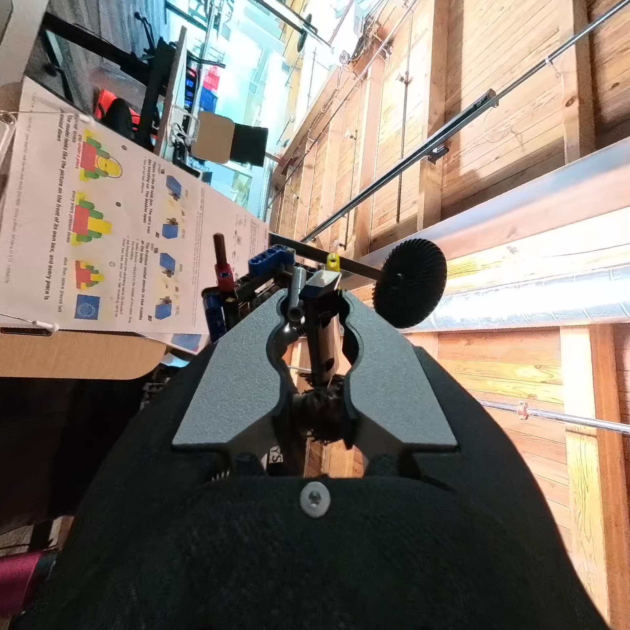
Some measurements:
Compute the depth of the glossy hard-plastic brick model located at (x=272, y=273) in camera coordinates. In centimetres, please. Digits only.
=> 15.7
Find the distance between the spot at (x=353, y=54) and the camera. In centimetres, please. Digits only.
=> 413.2
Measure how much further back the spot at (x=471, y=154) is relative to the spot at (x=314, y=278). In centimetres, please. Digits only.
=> 263.9
